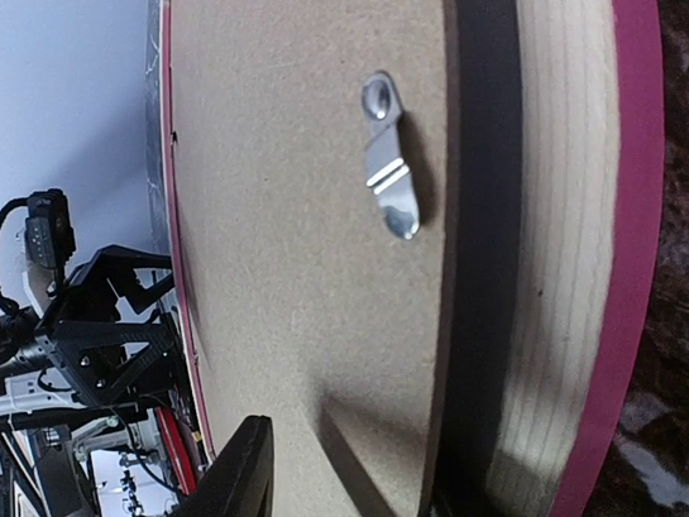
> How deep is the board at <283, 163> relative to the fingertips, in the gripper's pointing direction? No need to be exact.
approximately 54 mm
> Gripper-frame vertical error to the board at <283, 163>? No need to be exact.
48 mm up
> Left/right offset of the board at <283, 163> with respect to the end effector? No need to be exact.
15 mm left
